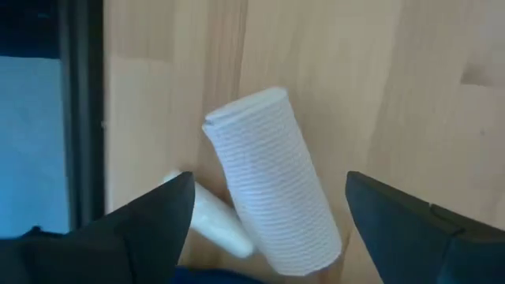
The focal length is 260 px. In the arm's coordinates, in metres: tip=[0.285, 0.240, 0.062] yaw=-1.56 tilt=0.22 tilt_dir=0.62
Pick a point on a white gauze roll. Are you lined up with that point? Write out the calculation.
White gauze roll: at (251, 129)
Where the gripper would land: (278, 166)
Offset right in the image ≈ -0.015 m
Offset up in the image ≈ 0.020 m
Image right, in the arm's axes = (cos(yaw), sin(yaw)) = (cos(-1.56), sin(-1.56)) = (0.011, -1.000)
Image up, in the arm's axes = (-sin(yaw), cos(yaw)) = (1.000, 0.011)
Move = offset right × image right + offset up × image up = -0.015 × (0.011, -1.000) + 0.020 × (1.000, 0.011) = (0.020, 0.015) m
Goal = tip + move = (0.285, 0.240) + (0.020, 0.015) = (0.305, 0.255) m
Length of the move = √(0.020² + 0.015²) = 0.025 m
Lined up (within 0.02 m)? 0.025 ≥ 0.02, so no
